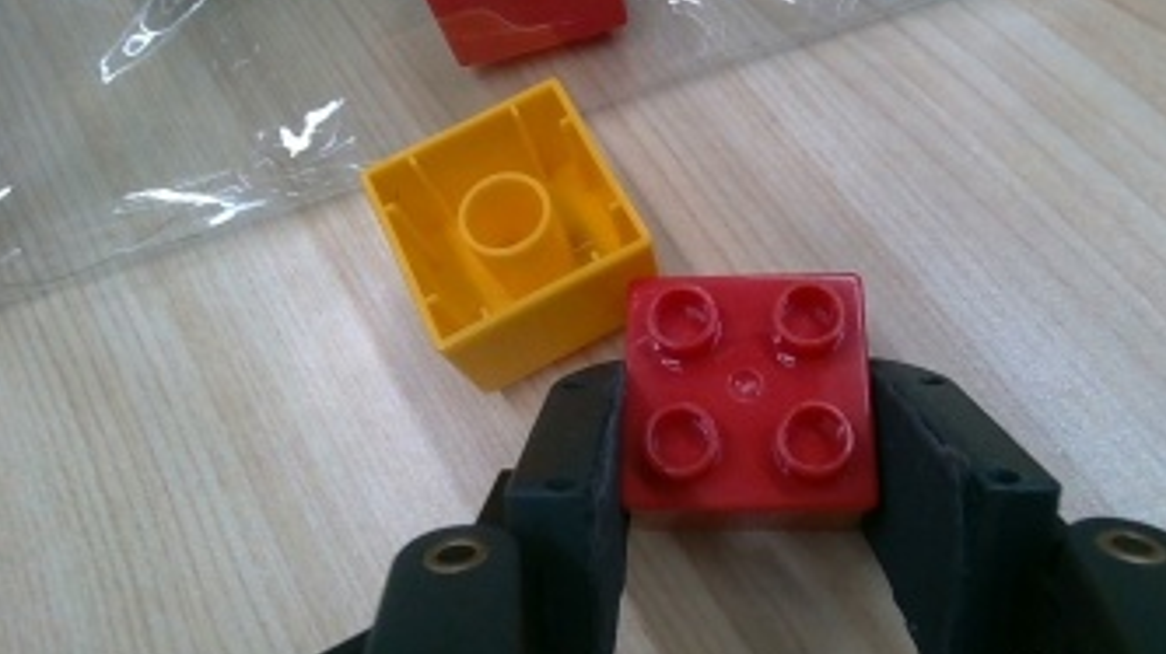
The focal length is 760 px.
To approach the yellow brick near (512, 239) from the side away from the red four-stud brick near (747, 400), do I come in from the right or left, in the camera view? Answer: left
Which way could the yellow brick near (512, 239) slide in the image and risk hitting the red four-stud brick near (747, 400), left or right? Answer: right
